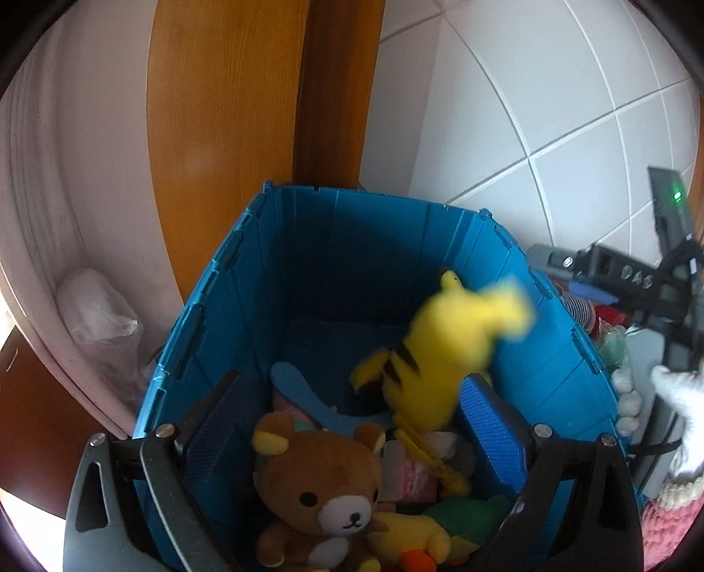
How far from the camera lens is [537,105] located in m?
0.420

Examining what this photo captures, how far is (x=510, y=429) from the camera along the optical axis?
0.225 ft

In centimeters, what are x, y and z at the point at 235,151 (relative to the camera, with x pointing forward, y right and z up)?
(39.6, -20.6, 25.7)

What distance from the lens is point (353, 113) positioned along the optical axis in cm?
40.0

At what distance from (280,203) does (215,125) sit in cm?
19.7

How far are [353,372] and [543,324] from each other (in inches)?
13.75

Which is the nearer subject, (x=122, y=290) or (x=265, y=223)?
(x=265, y=223)

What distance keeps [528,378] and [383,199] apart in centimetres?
36.6

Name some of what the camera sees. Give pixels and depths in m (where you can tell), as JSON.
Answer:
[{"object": "crumpled plastic bag", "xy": [97, 312]}, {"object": "yellow-and-green plush", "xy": [431, 532]}, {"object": "brown bear plush", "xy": [325, 489], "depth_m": 0.184}, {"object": "blue plastic crate", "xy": [229, 281], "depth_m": 0.250}]

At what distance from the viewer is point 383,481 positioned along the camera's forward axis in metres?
0.279

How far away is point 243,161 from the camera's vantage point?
0.409 m

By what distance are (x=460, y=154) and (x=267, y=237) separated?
0.479 m

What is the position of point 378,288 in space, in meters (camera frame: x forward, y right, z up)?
(0.561, 0.054, 0.018)

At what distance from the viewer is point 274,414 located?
0.220 m

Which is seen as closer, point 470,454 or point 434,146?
point 470,454

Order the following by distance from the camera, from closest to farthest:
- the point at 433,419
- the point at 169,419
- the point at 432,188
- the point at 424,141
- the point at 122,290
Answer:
the point at 169,419 → the point at 433,419 → the point at 424,141 → the point at 432,188 → the point at 122,290

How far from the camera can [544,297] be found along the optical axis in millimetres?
276

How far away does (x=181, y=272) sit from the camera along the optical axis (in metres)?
0.567
